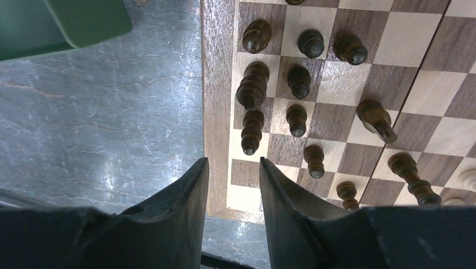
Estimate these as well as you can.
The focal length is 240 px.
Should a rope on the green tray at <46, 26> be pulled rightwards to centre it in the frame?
yes
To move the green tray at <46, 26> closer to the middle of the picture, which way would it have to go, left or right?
right
